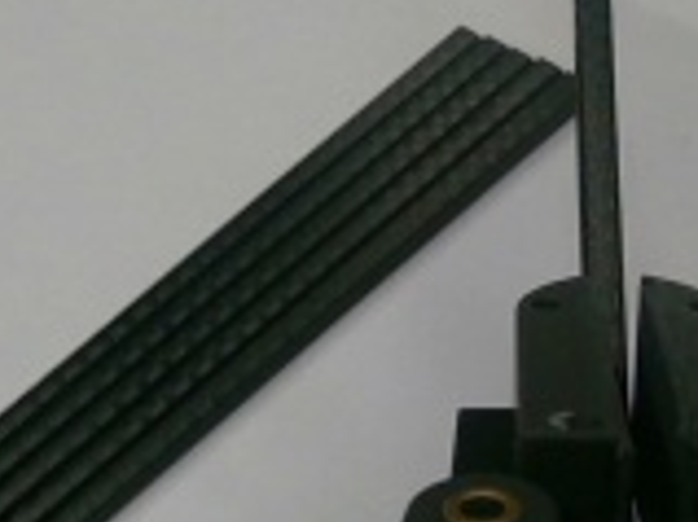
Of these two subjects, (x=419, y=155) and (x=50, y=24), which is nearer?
(x=419, y=155)

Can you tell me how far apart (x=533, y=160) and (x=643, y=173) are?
0.021 meters

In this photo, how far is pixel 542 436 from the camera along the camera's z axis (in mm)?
73

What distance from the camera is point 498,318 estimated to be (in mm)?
163

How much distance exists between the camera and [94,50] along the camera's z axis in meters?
0.226

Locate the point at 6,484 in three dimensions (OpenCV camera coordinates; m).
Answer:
(-0.053, 0.036, 0.162)

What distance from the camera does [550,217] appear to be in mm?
173

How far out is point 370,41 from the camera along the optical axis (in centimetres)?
21.0

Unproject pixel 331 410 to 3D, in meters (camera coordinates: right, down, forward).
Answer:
(-0.002, 0.025, 0.161)

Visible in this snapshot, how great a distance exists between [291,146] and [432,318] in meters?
0.051

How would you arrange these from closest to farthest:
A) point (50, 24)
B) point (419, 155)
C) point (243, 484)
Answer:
point (243, 484) → point (419, 155) → point (50, 24)

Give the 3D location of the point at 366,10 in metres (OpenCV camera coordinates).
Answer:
(0.005, -0.056, 0.216)

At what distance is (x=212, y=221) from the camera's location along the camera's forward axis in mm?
189

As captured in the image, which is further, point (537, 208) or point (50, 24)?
point (50, 24)

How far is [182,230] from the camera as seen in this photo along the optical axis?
0.623 ft

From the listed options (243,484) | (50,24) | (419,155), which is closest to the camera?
(243,484)

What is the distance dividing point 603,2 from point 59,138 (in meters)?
0.123

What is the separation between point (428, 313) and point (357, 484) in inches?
1.29

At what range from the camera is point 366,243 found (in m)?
0.174

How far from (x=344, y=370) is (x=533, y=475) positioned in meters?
0.092

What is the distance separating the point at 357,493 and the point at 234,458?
0.022m

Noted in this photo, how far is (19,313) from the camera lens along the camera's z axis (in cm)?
18.7
